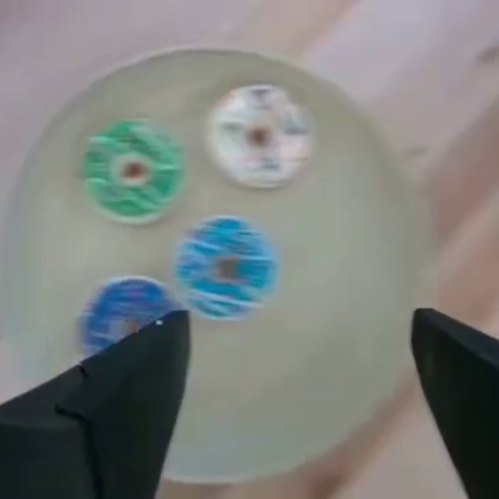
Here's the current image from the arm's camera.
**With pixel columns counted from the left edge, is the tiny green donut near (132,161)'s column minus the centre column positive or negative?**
Negative.

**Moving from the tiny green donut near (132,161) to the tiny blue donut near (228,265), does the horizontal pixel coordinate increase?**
Yes.

